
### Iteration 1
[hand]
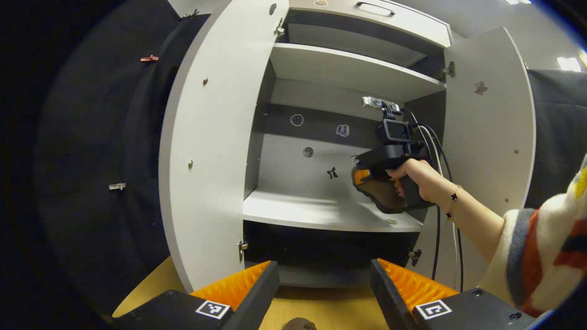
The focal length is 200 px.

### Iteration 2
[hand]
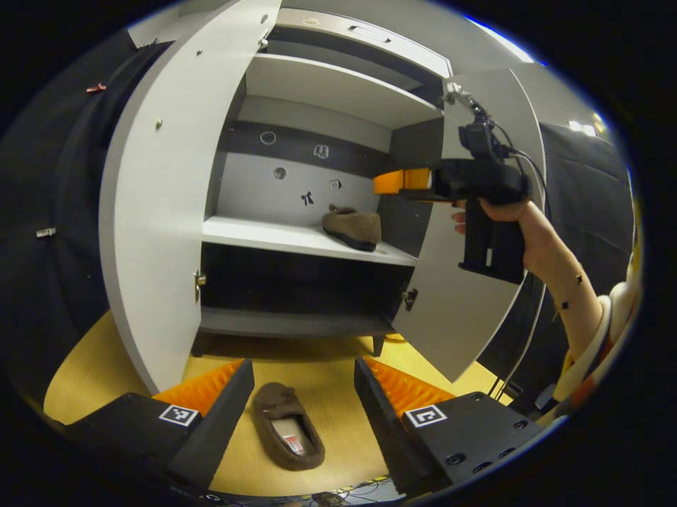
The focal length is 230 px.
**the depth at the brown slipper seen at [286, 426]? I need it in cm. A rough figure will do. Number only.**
27

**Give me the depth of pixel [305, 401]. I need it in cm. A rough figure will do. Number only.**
37

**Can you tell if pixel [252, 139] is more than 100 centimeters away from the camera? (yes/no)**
No

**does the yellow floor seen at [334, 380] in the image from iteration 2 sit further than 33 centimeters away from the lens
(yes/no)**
Yes

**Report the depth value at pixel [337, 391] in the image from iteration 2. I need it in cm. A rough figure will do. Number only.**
42

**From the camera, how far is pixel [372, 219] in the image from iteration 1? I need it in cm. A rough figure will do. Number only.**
48

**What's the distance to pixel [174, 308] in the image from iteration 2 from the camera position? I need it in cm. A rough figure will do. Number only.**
23

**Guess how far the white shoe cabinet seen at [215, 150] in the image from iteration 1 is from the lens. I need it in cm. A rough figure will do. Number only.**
26

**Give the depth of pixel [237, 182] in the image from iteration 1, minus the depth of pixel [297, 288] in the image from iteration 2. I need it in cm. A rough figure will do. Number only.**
-27

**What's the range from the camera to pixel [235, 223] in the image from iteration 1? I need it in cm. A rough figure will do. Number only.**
39

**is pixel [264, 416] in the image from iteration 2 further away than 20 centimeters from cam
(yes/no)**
Yes

